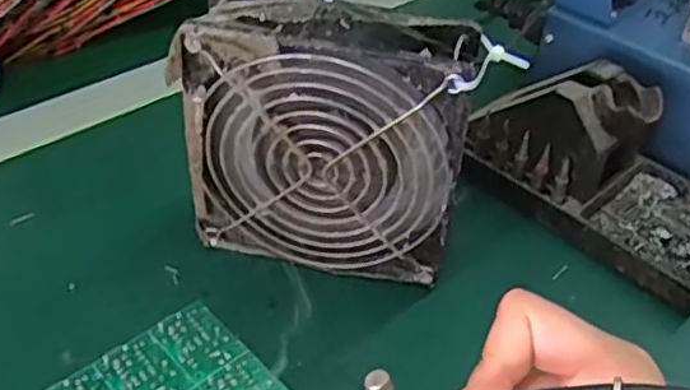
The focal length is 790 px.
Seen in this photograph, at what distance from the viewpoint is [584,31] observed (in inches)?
17.09

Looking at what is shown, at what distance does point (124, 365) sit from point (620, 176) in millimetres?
267

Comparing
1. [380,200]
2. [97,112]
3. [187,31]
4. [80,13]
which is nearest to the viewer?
[187,31]

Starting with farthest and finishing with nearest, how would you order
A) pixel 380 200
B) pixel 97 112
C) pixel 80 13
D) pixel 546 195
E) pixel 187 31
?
pixel 80 13 → pixel 97 112 → pixel 546 195 → pixel 380 200 → pixel 187 31

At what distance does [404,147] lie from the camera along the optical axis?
32.2cm

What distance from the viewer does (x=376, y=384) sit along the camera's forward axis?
9.05 inches

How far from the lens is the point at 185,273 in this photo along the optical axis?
373 millimetres

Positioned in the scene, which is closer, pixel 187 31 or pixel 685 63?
pixel 187 31

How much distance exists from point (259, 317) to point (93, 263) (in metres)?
0.085

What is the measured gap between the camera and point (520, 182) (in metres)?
0.413

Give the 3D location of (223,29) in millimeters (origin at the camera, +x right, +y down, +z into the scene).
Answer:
(-48, -65, 310)

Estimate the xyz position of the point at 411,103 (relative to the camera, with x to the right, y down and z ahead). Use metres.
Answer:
(0.026, -0.036, 0.309)

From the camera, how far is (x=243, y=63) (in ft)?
1.034

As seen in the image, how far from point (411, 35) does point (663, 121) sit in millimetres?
179

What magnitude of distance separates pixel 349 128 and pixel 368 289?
0.294ft

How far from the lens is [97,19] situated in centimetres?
53.6

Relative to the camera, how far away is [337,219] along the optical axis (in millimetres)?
356

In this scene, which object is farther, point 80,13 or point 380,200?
point 80,13

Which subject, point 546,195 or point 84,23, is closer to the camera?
point 546,195

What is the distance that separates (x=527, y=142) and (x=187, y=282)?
183 mm

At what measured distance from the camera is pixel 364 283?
37.5cm

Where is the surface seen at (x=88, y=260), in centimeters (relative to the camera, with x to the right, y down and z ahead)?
(-12.1, 3.1, 37.5)

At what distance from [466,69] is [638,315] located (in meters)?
0.162
